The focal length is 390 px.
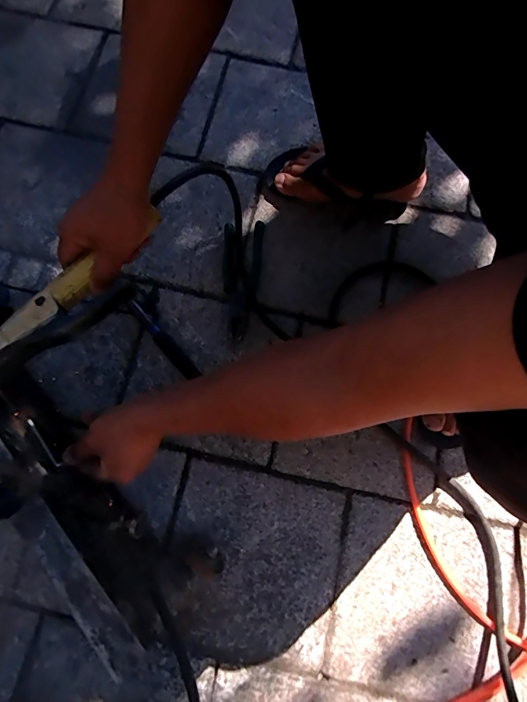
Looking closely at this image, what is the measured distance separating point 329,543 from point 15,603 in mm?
448

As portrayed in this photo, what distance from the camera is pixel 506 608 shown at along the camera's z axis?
0.55 metres

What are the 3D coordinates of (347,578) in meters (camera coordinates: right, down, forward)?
(0.121, 0.327, 0.565)

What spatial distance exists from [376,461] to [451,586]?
7.74 inches

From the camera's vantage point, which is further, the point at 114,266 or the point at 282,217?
the point at 282,217

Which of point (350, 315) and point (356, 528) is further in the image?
point (350, 315)

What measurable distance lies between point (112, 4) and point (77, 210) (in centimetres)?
67.4

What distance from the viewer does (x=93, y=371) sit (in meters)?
0.63

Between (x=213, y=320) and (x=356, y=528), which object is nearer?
(x=356, y=528)

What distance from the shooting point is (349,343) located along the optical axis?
0.31 m

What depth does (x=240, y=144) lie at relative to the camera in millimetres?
734

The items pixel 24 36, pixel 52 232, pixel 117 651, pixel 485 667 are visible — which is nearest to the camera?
pixel 117 651

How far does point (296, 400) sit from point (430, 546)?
41.3 cm

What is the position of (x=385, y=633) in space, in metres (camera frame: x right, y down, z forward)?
(0.168, 0.391, 0.545)

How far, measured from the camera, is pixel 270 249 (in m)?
0.69

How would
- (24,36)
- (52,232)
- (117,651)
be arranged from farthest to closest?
(24,36) > (52,232) > (117,651)

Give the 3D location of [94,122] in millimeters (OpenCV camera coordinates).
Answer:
(-315, -425, 733)

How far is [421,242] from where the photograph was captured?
2.277 ft

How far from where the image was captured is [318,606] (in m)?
0.56

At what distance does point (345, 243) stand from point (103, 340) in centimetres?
43.9

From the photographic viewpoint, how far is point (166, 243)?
0.68 m

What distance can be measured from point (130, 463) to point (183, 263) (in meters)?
0.36

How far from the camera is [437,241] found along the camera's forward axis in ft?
2.28
